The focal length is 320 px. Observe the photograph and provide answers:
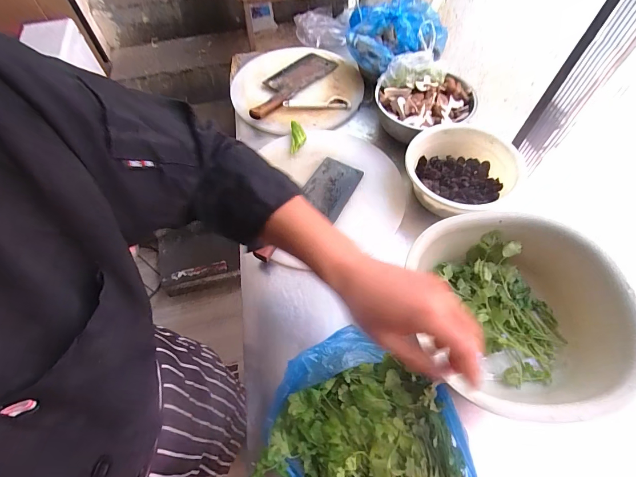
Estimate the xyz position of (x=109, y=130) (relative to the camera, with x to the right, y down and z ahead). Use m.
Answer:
(-0.165, -0.086, 0.257)

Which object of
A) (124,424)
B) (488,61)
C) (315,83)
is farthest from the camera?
(488,61)

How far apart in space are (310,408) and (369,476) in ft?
0.362

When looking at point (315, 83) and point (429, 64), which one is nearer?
point (429, 64)

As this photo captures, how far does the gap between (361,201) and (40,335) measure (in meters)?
0.578

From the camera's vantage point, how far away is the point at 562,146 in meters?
0.800

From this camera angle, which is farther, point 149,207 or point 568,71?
point 568,71

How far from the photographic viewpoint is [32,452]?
19.8 cm

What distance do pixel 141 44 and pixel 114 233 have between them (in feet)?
5.526

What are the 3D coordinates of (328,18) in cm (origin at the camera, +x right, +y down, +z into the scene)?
(3.9, -82.0, 121.0)

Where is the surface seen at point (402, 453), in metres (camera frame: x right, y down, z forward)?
(0.110, 0.278, 0.419)

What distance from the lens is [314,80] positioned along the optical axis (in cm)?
91.1

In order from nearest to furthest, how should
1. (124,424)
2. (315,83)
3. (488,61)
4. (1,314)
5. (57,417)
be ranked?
1. (1,314)
2. (57,417)
3. (124,424)
4. (315,83)
5. (488,61)

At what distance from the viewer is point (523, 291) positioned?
0.485 m

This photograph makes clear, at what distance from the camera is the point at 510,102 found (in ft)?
3.042

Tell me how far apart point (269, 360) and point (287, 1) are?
1.364m

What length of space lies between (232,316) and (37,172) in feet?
4.507

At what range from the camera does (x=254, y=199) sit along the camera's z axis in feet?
1.127

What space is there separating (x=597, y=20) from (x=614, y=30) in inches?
1.38

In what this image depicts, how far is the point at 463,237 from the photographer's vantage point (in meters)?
0.501

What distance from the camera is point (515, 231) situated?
0.480 meters

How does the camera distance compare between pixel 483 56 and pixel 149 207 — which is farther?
pixel 483 56

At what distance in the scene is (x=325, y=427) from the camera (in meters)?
0.429
